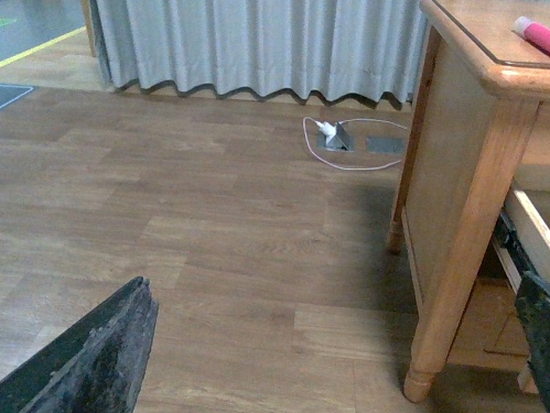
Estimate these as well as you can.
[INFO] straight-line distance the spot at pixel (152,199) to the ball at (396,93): Not visible
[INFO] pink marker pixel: (549,41)
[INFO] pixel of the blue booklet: Not in frame
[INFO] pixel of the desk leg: (453,268)
